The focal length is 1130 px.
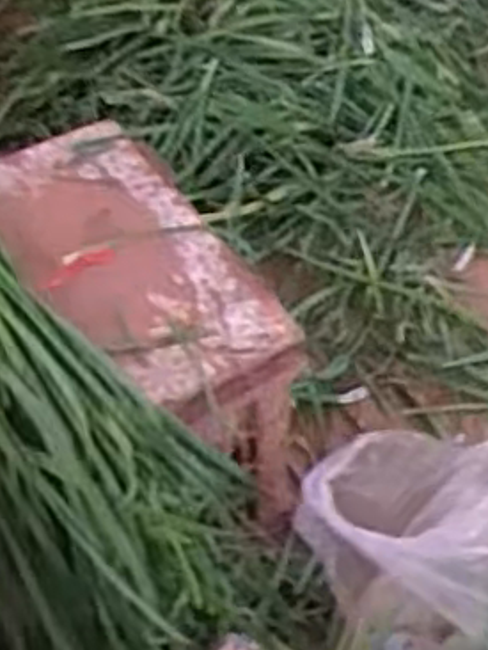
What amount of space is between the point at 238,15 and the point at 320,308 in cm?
35.8

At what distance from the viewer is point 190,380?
0.842 m

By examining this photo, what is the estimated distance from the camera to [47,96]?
1.298 meters

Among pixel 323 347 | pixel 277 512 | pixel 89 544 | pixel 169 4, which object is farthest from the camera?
pixel 169 4

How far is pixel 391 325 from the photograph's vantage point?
1184 mm

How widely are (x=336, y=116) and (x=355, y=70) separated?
0.216 ft

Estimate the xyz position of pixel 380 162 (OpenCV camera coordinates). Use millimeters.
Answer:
(156, -185, 1282)

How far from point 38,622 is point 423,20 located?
3.195ft

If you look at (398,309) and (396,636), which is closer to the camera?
(396,636)

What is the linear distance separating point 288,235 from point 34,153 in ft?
1.149

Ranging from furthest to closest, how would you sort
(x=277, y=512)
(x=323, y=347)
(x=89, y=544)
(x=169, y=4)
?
(x=169, y=4) → (x=323, y=347) → (x=277, y=512) → (x=89, y=544)

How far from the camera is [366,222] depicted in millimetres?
1254

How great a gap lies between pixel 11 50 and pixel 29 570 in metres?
0.832

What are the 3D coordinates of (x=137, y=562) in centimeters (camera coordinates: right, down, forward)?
(-6.7, 15.0, 71.8)

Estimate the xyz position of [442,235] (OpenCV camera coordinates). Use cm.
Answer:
(22.3, -10.1, 125.7)

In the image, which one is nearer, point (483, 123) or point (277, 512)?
point (277, 512)

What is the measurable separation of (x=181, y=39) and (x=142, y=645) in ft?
2.519

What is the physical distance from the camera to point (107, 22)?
129.4 cm

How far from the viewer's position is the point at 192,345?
0.863 m

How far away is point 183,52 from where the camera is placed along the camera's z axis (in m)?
1.281

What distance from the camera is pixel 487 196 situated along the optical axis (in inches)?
50.64

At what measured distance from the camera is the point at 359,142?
4.273ft

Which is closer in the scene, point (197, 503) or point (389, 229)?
point (197, 503)
